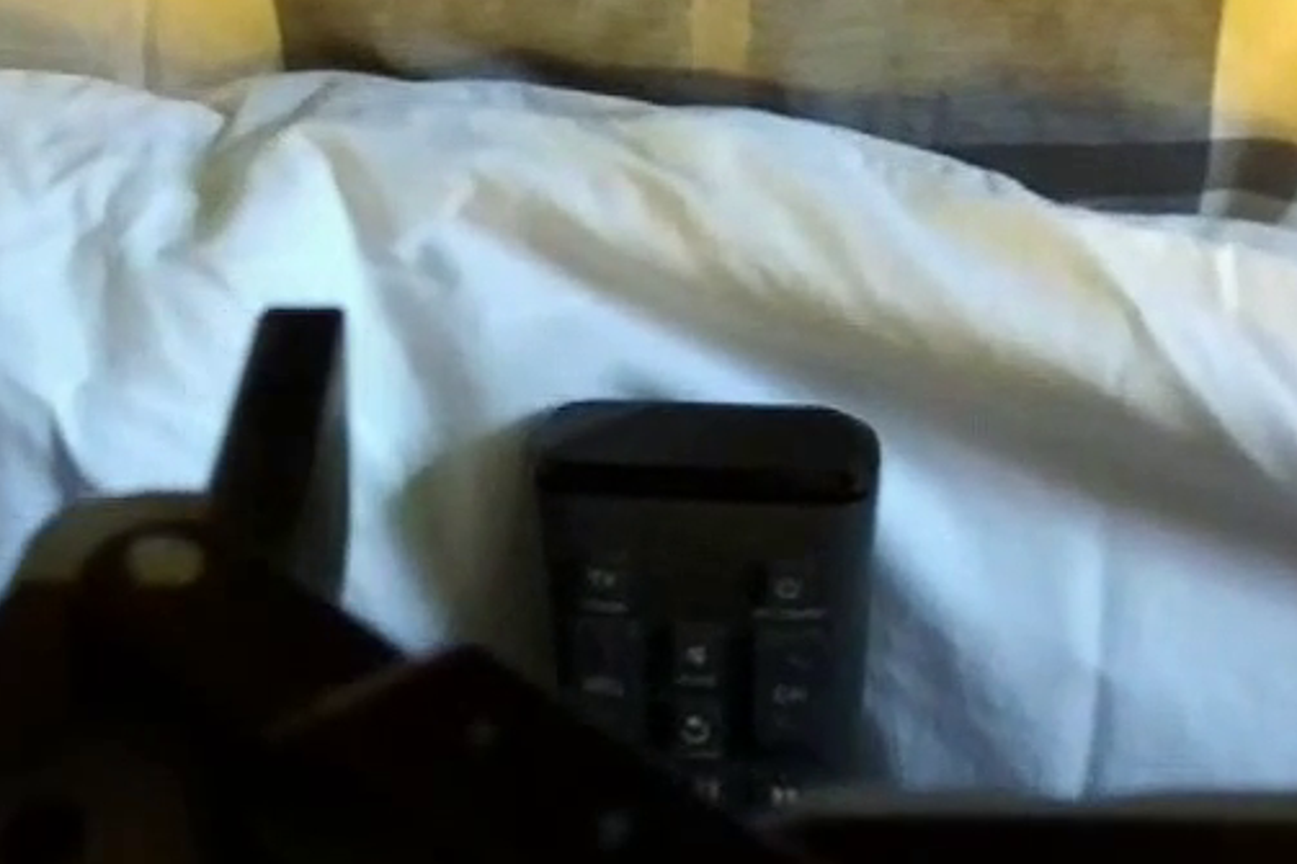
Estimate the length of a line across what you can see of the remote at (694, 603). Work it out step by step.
True size ≈ 4.6 cm
Edge pixels: (544, 598), (866, 610)
Size in pixels = √((866 - 544)² + (610 - 598)²) = 322 px
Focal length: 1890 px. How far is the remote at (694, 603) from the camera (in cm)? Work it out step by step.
Depth = focal length × true size / size in pixels = 1890 × 4.6 / 322 = 27.0 cm
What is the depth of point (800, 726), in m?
0.273
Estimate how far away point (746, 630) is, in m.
0.272
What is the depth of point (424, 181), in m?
0.298
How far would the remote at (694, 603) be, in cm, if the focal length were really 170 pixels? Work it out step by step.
Depth = focal length × true size / size in pixels = 170 × 4.6 / 322 = 2.4 cm
